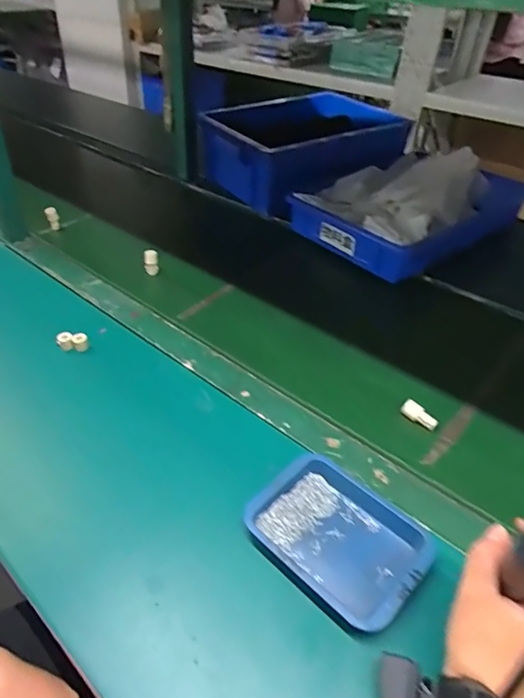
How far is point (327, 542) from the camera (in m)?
0.460
